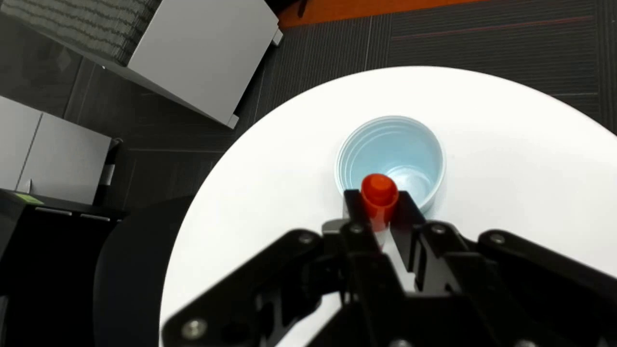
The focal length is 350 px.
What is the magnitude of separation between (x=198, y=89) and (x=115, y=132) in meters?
0.750

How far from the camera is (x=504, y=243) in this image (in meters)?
0.116

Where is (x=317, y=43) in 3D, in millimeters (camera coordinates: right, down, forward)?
(23, -518, 1394)

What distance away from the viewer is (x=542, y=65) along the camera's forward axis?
3.481 feet

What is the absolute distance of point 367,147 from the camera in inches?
12.45

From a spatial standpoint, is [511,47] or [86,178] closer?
[511,47]

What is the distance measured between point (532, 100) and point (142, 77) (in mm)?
990

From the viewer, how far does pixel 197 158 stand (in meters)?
1.462

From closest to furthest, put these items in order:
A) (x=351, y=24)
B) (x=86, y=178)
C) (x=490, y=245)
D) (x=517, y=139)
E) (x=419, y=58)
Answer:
(x=490, y=245) → (x=517, y=139) → (x=419, y=58) → (x=351, y=24) → (x=86, y=178)

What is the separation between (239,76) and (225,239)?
0.968 m

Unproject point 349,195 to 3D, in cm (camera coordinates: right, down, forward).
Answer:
(1.7, 0.9, 16.1)

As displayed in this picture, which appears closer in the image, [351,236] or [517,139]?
[351,236]

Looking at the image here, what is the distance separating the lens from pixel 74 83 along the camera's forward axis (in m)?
1.939

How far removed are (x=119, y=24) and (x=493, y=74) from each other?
43.22 inches

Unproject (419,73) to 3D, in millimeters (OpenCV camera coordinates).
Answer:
(133, -125, 436)

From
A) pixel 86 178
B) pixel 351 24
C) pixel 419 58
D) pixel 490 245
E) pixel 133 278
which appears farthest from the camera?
pixel 86 178

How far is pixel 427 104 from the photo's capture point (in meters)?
0.424

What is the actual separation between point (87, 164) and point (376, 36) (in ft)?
4.250

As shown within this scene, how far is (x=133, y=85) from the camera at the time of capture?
5.683 ft

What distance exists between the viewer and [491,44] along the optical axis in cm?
113.4

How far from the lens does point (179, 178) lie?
4.825ft

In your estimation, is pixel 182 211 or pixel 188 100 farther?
pixel 188 100

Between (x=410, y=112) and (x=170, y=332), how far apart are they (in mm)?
399
